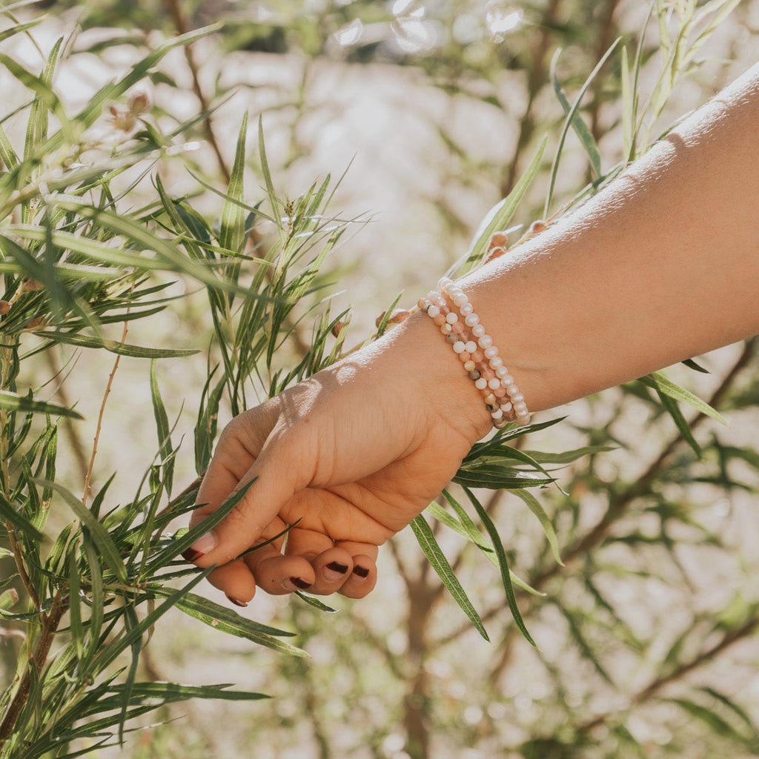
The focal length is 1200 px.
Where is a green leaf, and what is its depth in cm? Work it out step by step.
Pixel: (570, 124)
Edges: (542, 213), (617, 37)
Apparent size = sqrt((617 - 542)^2 + (213 - 37)^2) = 191 px
Physical size: about 7.4 cm
Depth = focal length * physical size / apparent size = 1200 * 7.4 / 191 = 46.5 cm
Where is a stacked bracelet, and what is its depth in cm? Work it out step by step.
Pixel: (476, 353)
Edges: (438, 283), (518, 422)
Apparent size = sqrt((518 - 438)^2 + (422 - 283)^2) = 160 px
Physical size: about 6.1 cm
Depth = focal length * physical size / apparent size = 1200 * 6.1 / 160 = 45.8 cm
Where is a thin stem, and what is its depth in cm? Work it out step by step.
Pixel: (100, 419)
Edges: (82, 502), (132, 285)
Apparent size = sqrt((132 - 82)^2 + (502 - 285)^2) = 223 px
Physical size: about 7.5 cm
Depth = focal length * physical size / apparent size = 1200 * 7.5 / 223 = 40.4 cm
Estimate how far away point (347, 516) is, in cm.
48.1
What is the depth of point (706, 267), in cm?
44.2
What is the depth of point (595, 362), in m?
0.456
